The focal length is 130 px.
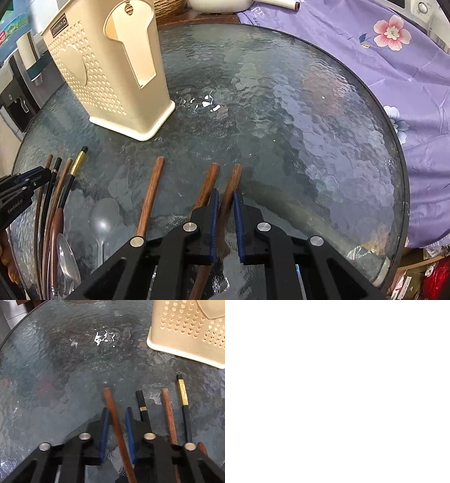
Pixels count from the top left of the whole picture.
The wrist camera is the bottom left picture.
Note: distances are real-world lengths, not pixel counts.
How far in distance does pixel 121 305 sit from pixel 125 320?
0.071 m

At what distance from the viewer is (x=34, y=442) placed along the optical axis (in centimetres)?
12.3

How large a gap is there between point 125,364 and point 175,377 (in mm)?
65

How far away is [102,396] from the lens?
0.478ft

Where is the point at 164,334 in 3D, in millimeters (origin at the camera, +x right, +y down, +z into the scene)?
(67, -71, 149)

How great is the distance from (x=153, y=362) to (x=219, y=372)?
0.355 ft

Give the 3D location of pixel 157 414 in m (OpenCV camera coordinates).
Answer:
(0.046, 0.024, 0.132)

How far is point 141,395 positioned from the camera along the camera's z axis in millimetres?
138

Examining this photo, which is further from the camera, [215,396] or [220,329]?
[215,396]

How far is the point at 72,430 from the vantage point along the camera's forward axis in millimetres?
129

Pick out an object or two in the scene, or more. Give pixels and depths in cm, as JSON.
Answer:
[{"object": "cream utensil holder", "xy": [205, 309], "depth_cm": 9.3}]

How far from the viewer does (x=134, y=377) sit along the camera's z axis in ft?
0.507

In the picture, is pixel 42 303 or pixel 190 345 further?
pixel 42 303

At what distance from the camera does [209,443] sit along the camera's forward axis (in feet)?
0.355

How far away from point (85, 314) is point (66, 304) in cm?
10.0

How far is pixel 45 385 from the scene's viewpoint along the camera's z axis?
0.157 m

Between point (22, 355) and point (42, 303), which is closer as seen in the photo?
point (22, 355)

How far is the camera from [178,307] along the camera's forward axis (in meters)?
0.108
